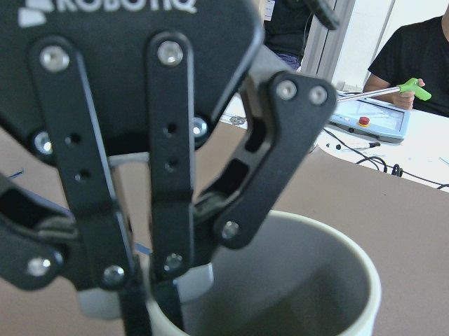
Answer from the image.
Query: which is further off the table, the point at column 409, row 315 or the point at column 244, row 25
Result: The point at column 244, row 25
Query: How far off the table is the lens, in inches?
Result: About 14 inches
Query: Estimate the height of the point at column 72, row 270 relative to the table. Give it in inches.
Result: About 11 inches
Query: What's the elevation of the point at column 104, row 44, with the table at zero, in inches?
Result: About 13 inches
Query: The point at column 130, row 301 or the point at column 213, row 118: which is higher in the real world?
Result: The point at column 213, row 118
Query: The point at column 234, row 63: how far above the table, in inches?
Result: About 13 inches
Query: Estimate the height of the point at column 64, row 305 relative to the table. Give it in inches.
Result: About 0 inches
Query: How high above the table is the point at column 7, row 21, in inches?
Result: About 14 inches
